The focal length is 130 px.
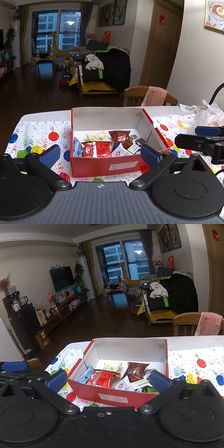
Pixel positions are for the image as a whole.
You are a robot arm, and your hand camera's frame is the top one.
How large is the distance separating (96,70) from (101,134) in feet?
5.185

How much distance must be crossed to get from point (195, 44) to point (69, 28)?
14.275 ft

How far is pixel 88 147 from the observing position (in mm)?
369

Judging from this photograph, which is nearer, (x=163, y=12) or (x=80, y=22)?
(x=163, y=12)

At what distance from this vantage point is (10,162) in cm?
6.6

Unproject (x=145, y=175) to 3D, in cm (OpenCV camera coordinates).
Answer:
(2.0, 3.7, 6.7)

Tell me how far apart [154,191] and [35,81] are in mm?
3138

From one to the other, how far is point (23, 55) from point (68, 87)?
2.804 meters

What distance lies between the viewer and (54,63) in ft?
10.844

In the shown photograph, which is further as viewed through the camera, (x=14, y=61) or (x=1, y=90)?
(x=14, y=61)

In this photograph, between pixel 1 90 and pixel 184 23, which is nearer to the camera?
pixel 184 23

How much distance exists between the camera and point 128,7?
1.747 m

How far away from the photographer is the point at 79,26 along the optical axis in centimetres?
380.6

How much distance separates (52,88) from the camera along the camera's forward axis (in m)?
2.328

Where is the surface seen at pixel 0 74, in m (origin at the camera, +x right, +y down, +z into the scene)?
(-2.849, -1.003, 2.317)

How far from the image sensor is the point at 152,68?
2.363 meters

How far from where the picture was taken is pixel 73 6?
10.686 ft
